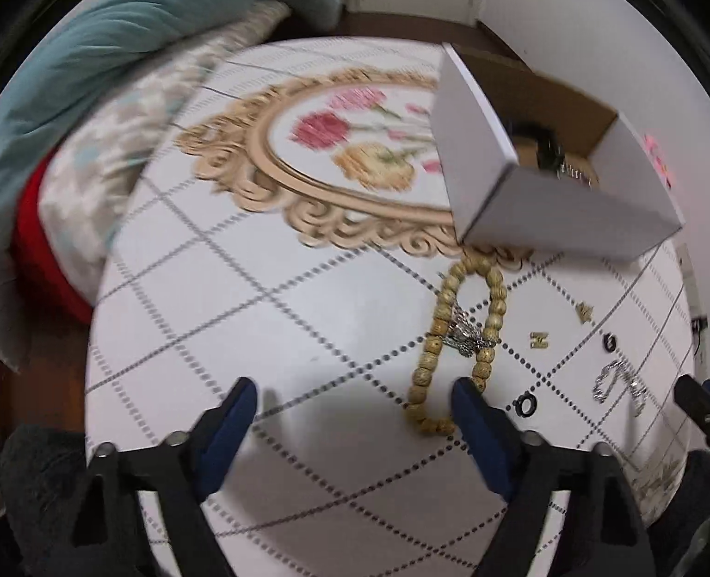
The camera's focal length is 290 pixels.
[INFO] depth reading for pixel (290,208): 6.5 in
[INFO] camera depth of pixel (299,170): 6.9 in
[INFO] farther from lens, pixel (497,145) or pixel (219,283): pixel (219,283)
[INFO] pixel (569,167) distance from pixel (497,145): 6.7 in
[INFO] depth of pixel (569,167): 7.3 in
